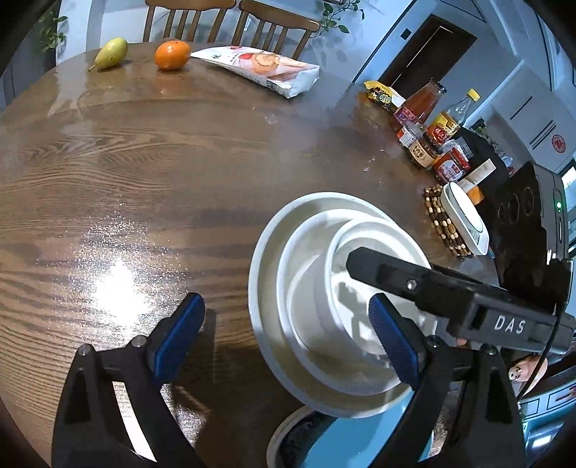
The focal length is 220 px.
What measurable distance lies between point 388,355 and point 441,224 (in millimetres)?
313

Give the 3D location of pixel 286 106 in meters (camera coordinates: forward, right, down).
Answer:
(0.293, -0.004, -0.195)

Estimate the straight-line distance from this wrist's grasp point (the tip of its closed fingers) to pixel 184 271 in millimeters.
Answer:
70

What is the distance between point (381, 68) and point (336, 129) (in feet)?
11.063

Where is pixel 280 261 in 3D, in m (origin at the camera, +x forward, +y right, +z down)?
(0.102, -0.004, 0.012)

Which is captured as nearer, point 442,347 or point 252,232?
point 442,347

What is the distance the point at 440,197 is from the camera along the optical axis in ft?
0.997

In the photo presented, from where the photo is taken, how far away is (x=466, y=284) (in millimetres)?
61

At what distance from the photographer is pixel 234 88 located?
0.267 metres

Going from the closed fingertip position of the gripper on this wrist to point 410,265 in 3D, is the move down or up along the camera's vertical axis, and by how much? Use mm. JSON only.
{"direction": "up", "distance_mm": 20}

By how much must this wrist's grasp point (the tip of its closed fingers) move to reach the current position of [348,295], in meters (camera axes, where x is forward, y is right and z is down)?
(0.007, 0.039, 0.005)

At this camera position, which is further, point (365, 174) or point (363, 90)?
point (363, 90)

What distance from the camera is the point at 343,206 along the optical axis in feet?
0.459

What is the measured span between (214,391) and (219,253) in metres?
0.094

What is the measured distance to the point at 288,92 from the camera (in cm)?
28.2

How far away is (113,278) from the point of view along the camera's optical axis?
10.8cm

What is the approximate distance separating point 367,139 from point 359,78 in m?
3.225

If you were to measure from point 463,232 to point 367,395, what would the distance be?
0.316 m

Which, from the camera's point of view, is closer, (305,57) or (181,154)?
(181,154)

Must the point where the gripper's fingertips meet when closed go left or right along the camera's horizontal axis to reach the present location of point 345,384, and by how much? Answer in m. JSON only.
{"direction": "right", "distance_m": 0.027}

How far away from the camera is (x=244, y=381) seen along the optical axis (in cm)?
11.4

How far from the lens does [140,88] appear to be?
196 millimetres

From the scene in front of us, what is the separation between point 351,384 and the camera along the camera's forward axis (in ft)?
0.278

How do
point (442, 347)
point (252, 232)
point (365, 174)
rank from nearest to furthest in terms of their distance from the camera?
1. point (442, 347)
2. point (252, 232)
3. point (365, 174)

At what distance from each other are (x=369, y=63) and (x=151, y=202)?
3493mm

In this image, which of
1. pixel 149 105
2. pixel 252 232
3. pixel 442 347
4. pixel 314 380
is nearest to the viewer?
pixel 442 347

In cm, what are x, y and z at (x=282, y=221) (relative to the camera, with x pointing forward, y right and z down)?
(11.2, -0.3, -0.7)
